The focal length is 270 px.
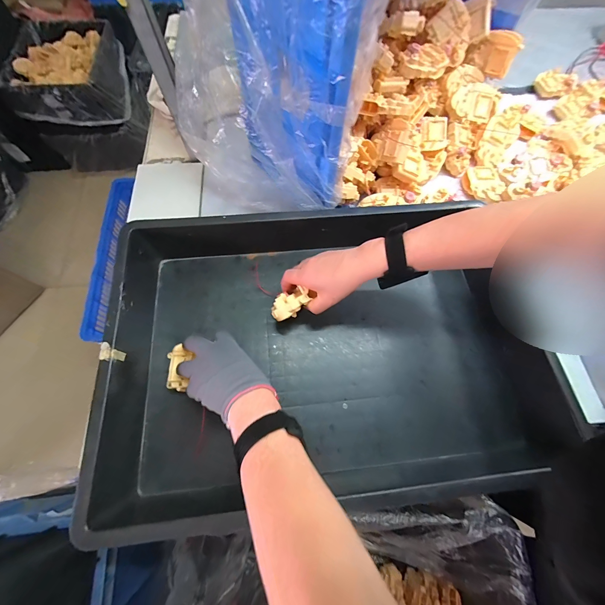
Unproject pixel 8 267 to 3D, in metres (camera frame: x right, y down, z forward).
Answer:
(-1.389, -0.166, 1.259)

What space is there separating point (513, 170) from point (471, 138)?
4.54 inches

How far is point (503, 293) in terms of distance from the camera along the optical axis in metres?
0.443

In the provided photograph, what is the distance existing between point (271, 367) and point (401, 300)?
0.261m

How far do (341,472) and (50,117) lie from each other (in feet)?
6.162

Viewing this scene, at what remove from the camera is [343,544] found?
0.585ft

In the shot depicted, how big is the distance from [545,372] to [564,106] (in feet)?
2.378

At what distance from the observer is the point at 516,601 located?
1.286 feet

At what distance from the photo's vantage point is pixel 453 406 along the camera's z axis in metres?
0.421

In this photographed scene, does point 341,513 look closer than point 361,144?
Yes

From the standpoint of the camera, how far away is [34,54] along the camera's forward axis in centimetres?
128.1

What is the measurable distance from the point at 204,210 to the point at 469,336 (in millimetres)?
571

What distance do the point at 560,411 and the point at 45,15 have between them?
255.9cm

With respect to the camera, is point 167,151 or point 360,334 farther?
point 167,151

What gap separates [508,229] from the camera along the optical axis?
0.887ft

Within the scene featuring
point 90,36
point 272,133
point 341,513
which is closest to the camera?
point 341,513

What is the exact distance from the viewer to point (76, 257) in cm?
142.2

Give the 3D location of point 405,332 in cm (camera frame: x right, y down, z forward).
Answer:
(18.0, 5.3, 46.6)

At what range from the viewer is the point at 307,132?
1.200 ft

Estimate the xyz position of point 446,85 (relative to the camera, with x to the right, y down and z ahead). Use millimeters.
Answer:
(314, -473, 581)

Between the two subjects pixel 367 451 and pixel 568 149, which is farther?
pixel 568 149

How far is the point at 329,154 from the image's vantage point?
0.376 meters

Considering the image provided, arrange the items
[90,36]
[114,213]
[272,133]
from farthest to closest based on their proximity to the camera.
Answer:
[90,36] → [114,213] → [272,133]
